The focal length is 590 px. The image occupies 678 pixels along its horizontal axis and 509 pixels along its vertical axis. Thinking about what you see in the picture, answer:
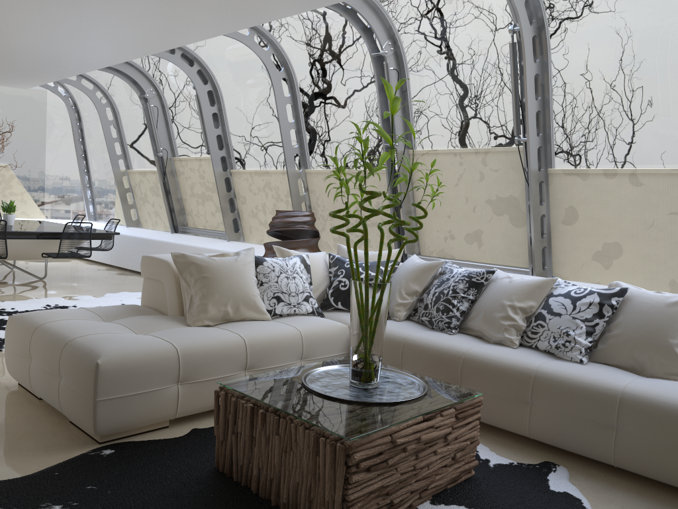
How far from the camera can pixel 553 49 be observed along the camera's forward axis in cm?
477

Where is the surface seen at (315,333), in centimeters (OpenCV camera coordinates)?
(-16, 53, 397)

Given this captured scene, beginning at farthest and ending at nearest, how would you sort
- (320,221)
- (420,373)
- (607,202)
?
(320,221) > (607,202) > (420,373)

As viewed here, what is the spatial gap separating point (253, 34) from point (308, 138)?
1306 mm

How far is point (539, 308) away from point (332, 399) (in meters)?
1.72

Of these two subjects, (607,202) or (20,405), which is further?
(607,202)

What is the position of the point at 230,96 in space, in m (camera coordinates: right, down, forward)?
(-1.44, -2.11, 7.84)

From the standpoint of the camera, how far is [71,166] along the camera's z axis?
1147 cm

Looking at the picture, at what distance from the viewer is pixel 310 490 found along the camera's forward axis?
2347 mm

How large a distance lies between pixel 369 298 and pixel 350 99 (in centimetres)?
409

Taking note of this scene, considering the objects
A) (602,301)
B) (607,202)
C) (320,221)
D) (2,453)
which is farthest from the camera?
(320,221)

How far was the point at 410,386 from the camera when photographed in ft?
9.59

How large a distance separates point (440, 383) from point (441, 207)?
10.4 feet

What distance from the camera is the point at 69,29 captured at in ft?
19.3

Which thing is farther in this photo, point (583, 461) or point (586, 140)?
point (586, 140)

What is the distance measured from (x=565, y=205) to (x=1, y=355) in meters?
4.71

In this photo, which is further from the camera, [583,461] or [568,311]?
[568,311]

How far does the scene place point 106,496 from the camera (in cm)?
248

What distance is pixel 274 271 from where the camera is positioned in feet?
13.9

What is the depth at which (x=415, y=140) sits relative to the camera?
235 inches

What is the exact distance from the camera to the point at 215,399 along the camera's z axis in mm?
2781

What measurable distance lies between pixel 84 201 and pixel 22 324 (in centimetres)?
863

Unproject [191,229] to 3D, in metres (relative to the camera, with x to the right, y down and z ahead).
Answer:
(-2.34, -0.39, 9.27)
